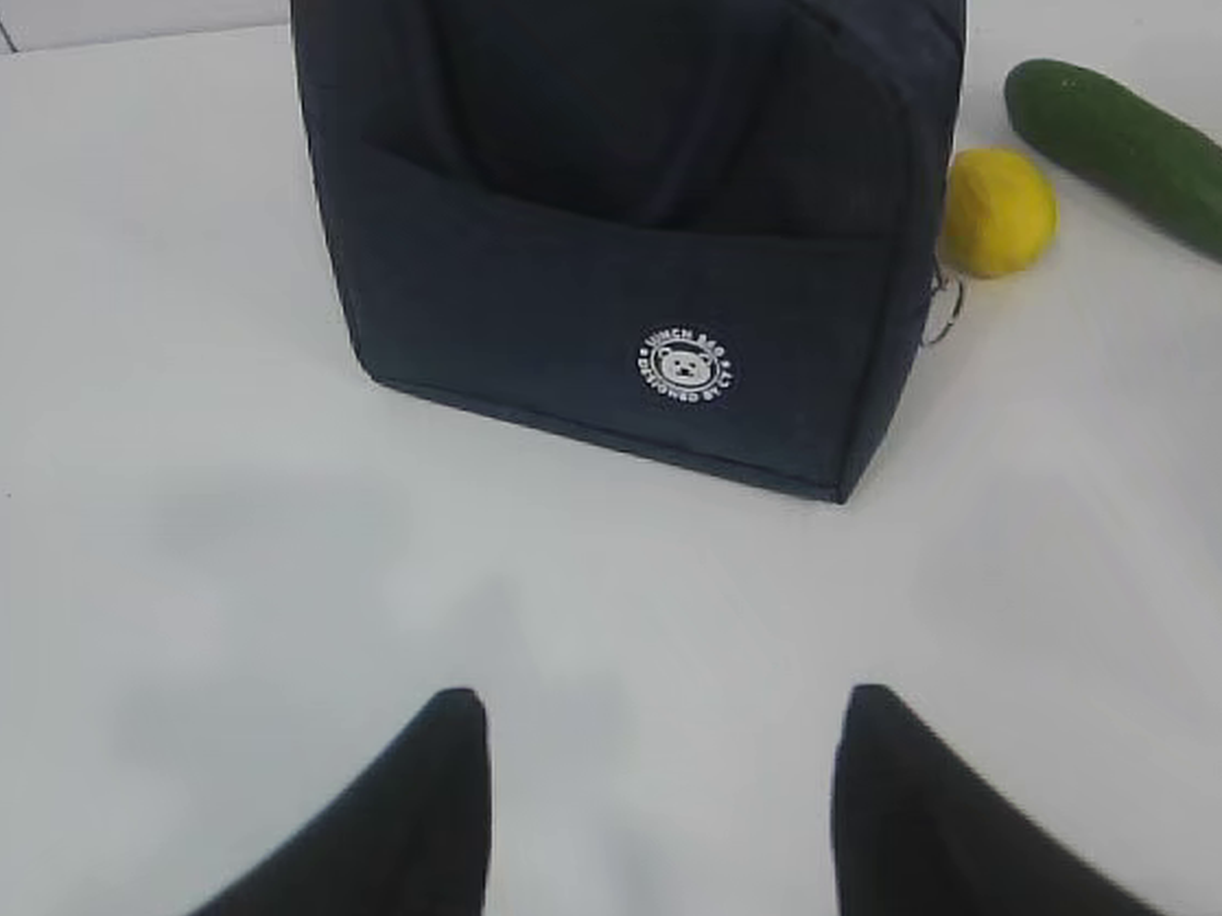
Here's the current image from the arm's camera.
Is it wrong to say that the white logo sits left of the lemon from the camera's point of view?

no

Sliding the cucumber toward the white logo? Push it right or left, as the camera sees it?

left

